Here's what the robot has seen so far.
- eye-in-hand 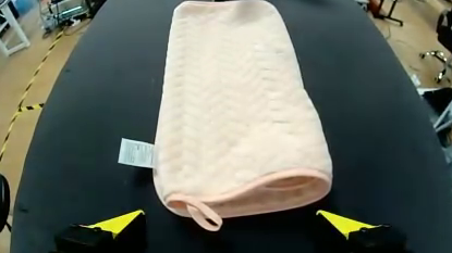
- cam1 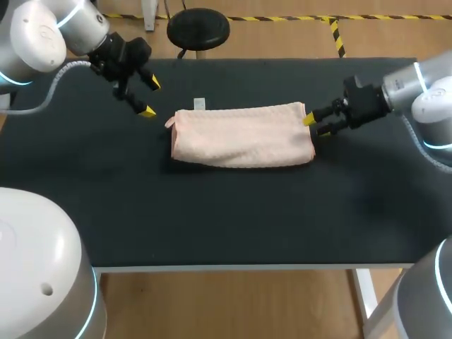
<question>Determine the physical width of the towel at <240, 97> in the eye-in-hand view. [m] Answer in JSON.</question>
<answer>{"answer_m": 0.173}</answer>
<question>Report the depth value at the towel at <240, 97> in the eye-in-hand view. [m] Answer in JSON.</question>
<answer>{"answer_m": 0.257}</answer>
